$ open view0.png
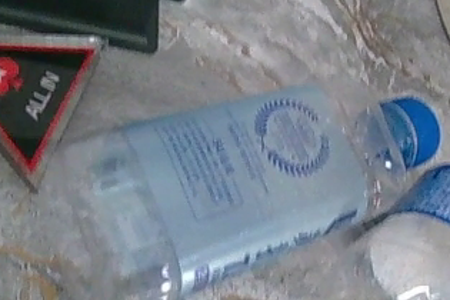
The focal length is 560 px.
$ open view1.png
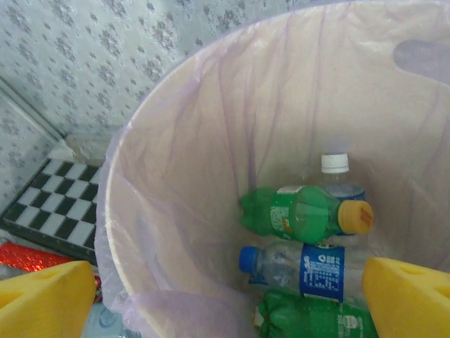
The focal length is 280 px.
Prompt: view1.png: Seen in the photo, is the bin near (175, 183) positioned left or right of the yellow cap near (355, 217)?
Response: left

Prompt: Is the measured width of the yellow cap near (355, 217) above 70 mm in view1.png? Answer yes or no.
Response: No.

